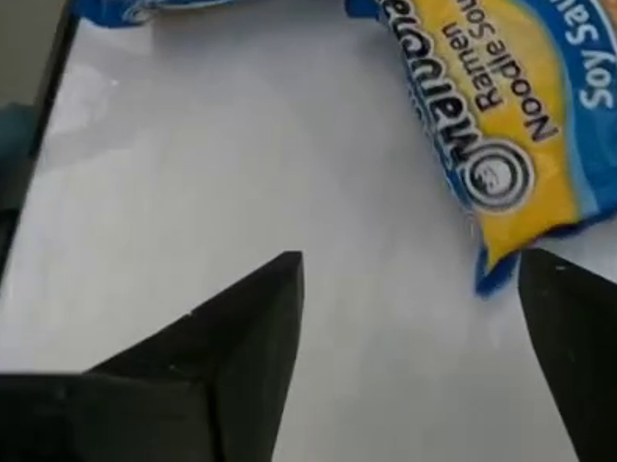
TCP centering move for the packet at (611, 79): right: 65 millimetres, then up: 32 millimetres
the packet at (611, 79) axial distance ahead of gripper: 58 millimetres
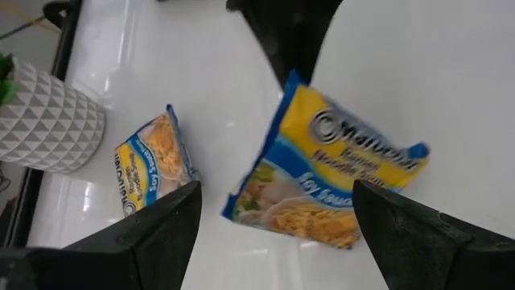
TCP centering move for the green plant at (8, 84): left: 295 millimetres, then up: 22 millimetres
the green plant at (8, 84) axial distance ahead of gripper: 200 millimetres
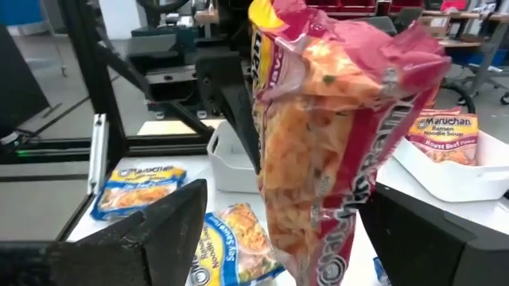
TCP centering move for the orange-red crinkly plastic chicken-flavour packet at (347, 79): right: 13 millimetres, then up: 48 millimetres
